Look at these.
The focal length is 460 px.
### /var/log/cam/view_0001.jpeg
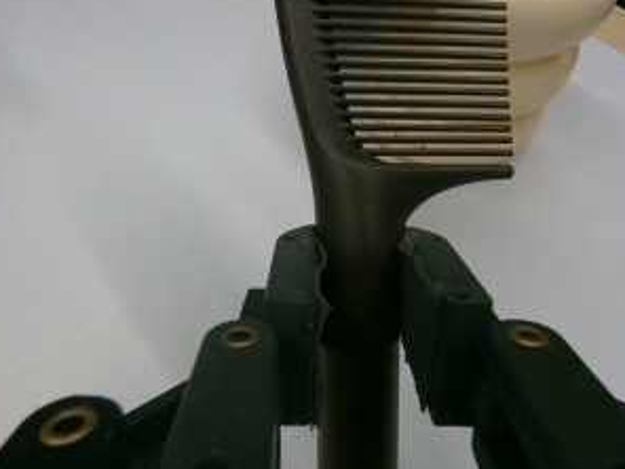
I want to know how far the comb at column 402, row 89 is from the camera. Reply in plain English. Approximately 9.0 centimeters.
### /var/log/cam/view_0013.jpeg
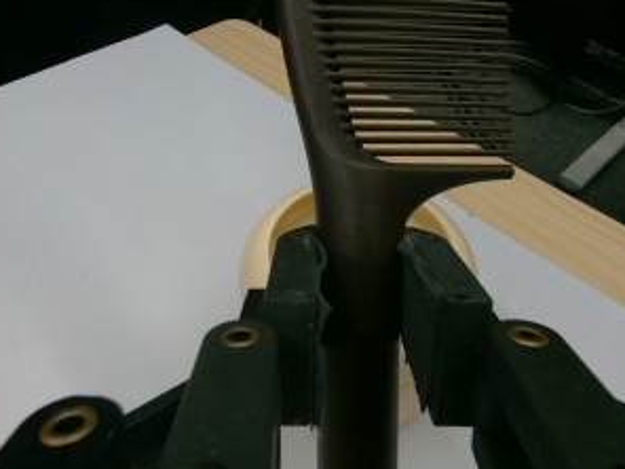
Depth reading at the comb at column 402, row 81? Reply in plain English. I'd say 9.3 centimeters.
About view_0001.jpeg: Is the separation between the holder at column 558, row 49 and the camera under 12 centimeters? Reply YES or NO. NO.
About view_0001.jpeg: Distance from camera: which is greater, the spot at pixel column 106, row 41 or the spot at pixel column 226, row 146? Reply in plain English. Probably the spot at pixel column 106, row 41.
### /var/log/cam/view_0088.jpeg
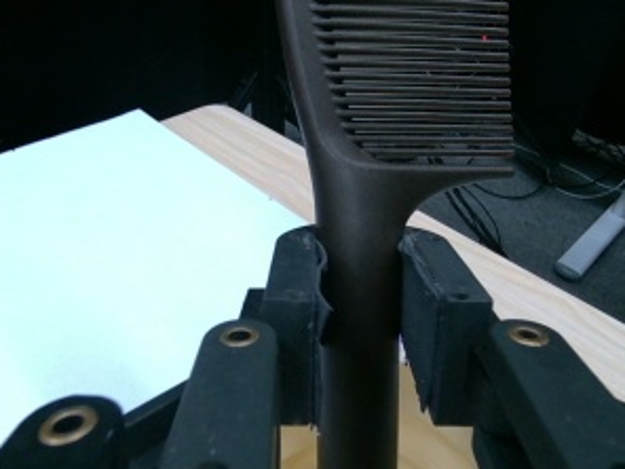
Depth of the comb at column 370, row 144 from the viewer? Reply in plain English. It's about 9.3 centimeters away.
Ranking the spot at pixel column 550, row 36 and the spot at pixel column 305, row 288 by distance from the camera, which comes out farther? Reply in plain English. the spot at pixel column 550, row 36
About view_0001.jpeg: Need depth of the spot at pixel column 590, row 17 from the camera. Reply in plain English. About 17.0 centimeters.
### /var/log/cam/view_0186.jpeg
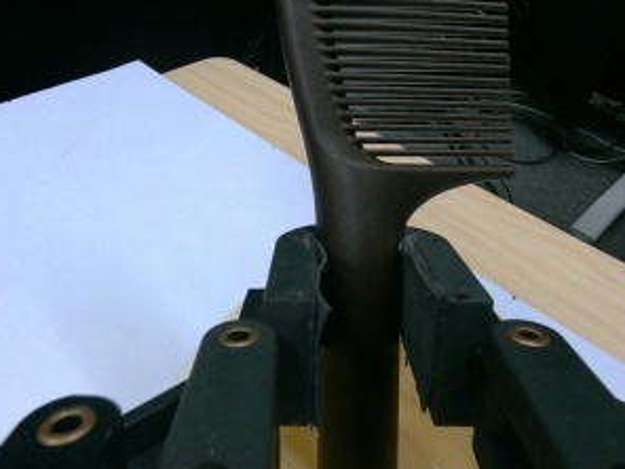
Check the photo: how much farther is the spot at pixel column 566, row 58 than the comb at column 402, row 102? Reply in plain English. About 126.3 centimeters.
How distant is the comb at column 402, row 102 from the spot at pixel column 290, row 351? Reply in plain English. Close to 5.5 centimeters.
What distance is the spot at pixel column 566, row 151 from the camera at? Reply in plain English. Looks like 150.7 centimeters.
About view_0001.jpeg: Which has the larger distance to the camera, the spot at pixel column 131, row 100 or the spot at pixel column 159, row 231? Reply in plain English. My answer is the spot at pixel column 131, row 100.
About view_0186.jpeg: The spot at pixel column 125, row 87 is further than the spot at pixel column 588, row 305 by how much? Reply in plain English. My estimate is 14.1 centimeters.
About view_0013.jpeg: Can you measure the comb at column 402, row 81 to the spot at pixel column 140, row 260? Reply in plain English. Somewhere around 25.7 centimeters.
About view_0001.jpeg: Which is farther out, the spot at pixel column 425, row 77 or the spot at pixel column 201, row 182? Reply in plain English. That would be the spot at pixel column 201, row 182.
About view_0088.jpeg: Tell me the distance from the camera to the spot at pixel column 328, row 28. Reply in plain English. Looks like 8.9 centimeters.
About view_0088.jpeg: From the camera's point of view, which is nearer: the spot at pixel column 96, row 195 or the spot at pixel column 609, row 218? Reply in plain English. The spot at pixel column 96, row 195 is closest.
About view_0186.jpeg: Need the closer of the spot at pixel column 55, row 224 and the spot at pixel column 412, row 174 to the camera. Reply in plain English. Should be the spot at pixel column 412, row 174.
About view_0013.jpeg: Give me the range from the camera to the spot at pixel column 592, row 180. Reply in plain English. About 129.9 centimeters.
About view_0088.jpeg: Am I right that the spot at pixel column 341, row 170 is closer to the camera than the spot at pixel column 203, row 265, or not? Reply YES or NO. YES.
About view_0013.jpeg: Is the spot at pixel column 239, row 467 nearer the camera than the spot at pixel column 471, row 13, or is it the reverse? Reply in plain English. The spot at pixel column 239, row 467, by the look of it.
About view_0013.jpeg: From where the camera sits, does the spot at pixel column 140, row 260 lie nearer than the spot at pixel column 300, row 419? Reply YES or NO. NO.
